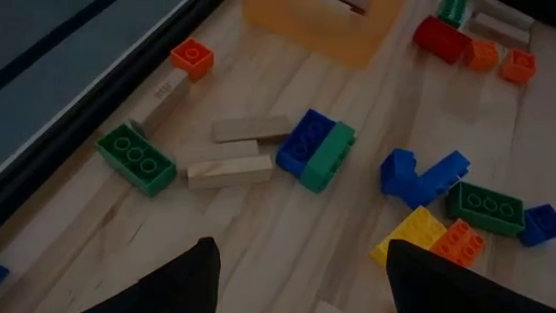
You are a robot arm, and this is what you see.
Placing cropped thumbnails of the green brick at pixel column 329, row 157 and the green block at pixel column 131, row 155 side by side in their original left-to-right order, which would be at the left end, the green block at pixel column 131, row 155 or the green brick at pixel column 329, row 157?
the green block
To approach the green brick at pixel column 329, row 157 from the side facing the green block at pixel column 131, row 155, do I come in from the left or right, in the camera view?
left
